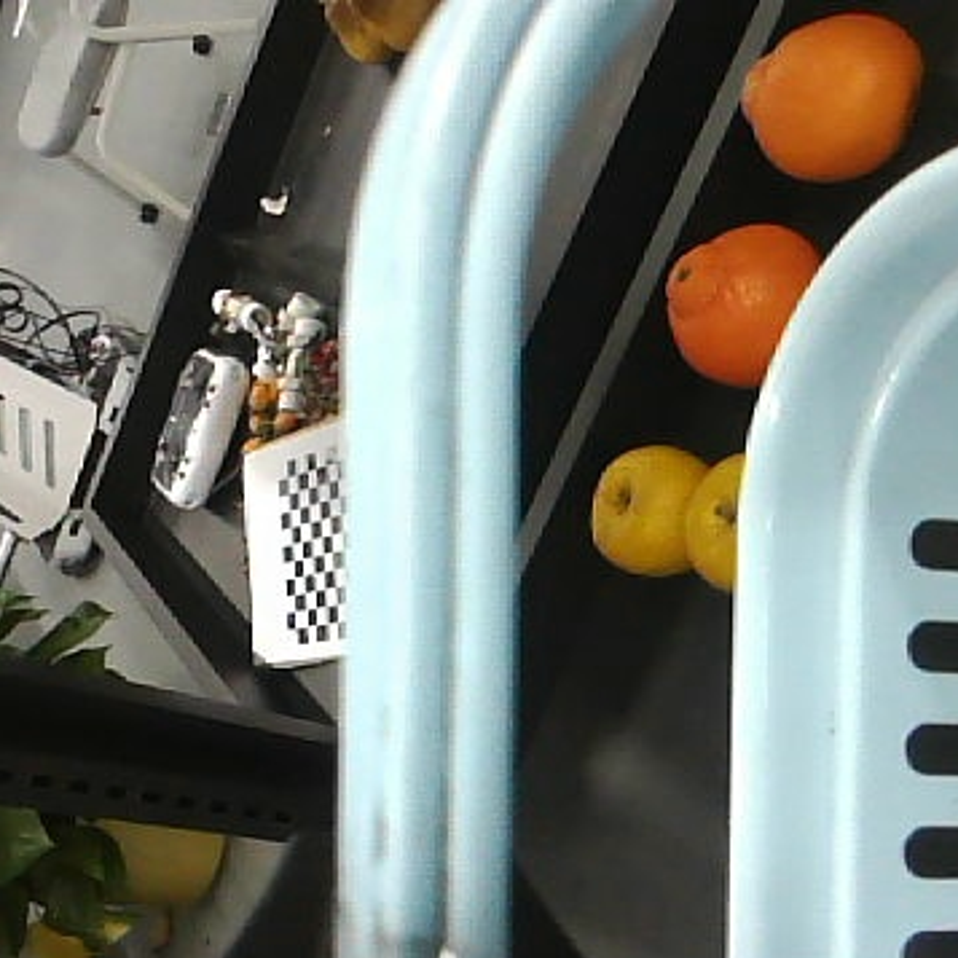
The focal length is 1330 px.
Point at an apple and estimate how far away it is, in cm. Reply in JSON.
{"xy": [645, 489], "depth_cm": 79.1}
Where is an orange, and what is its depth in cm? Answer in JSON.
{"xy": [830, 100], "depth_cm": 73.0}
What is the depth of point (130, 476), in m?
1.539
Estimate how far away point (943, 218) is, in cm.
18.8
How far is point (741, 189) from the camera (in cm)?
81.9
